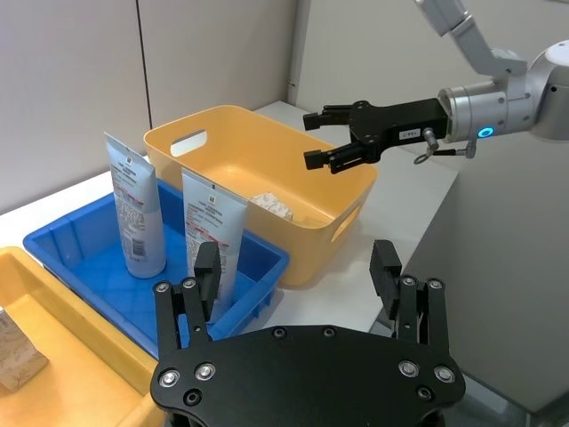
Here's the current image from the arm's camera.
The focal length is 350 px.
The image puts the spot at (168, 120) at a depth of 25.2 inches.
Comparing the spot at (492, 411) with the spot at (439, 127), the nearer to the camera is the spot at (439, 127).
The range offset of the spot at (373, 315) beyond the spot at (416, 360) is 13.4 inches.
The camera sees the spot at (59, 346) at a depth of 14.0 inches.
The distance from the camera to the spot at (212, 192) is 12.3 inches.
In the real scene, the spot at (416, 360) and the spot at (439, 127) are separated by 11.4 inches, point to point.
